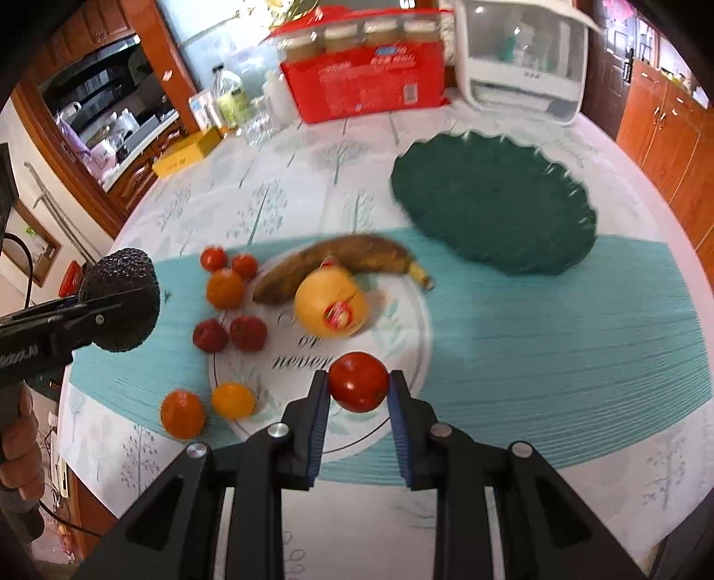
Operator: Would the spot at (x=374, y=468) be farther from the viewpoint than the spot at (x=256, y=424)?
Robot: No.
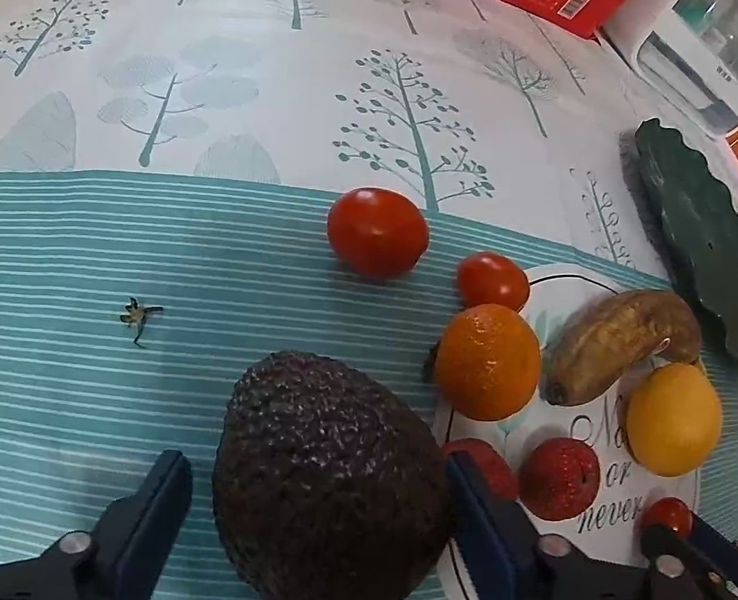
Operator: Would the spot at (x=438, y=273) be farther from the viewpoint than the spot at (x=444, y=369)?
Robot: Yes.
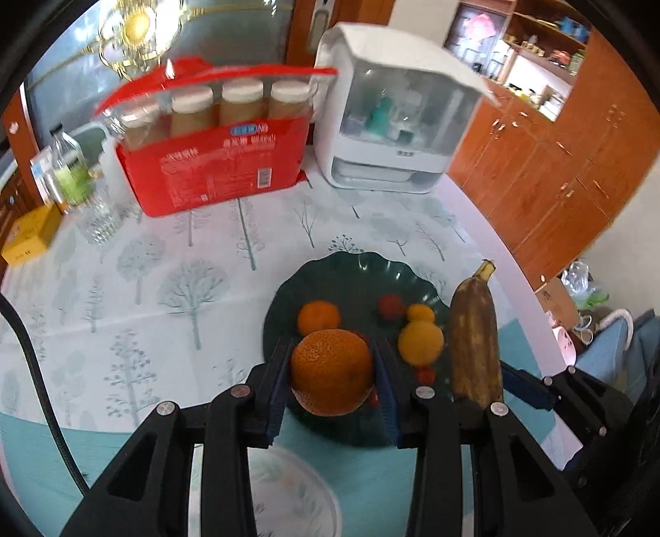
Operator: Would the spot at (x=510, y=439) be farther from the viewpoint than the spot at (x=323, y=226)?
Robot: No.
